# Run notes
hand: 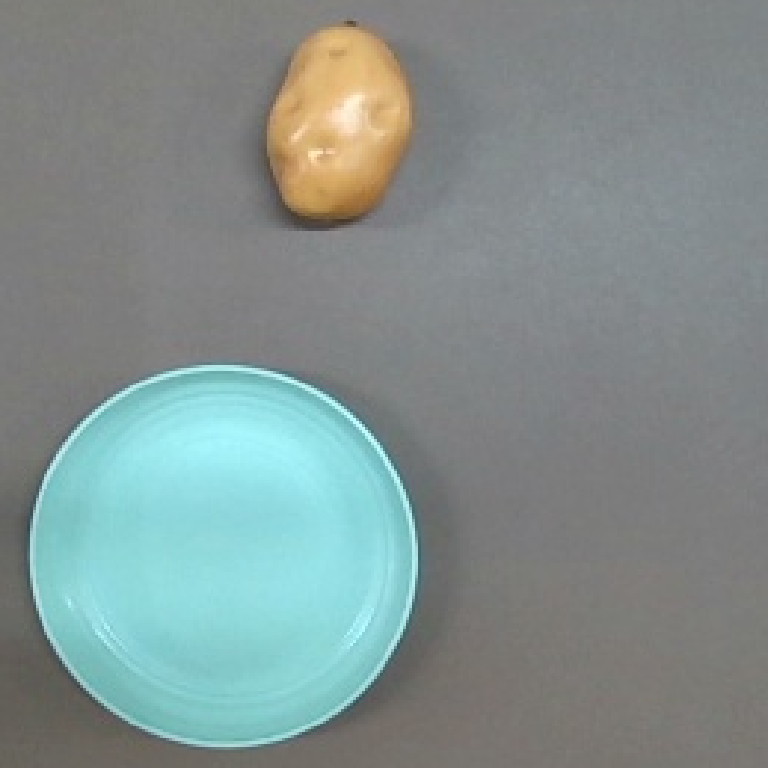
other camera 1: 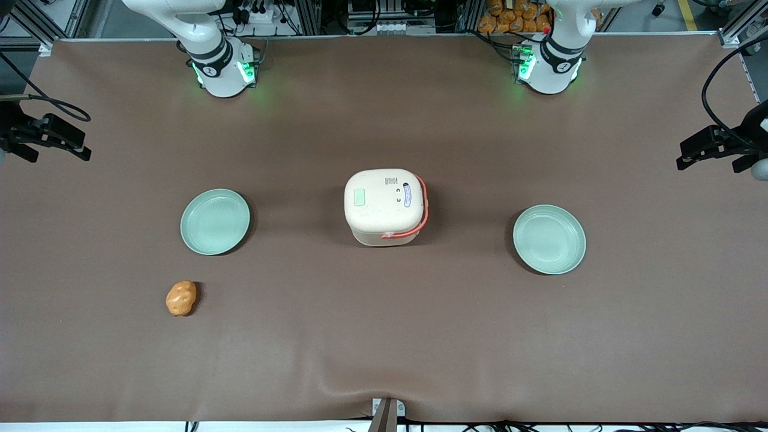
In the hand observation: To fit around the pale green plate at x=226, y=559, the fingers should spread twenty centimetres.
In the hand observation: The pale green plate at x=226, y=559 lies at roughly fifty-nine centimetres from the camera.
